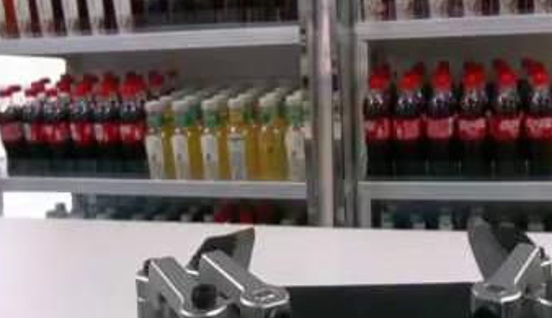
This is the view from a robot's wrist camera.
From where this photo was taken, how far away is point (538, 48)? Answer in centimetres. 133.4 centimetres
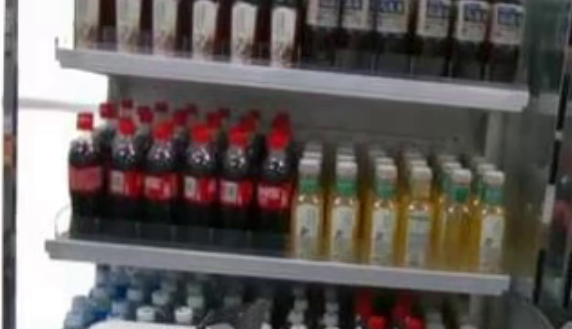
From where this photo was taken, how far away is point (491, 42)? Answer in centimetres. 113.2 centimetres
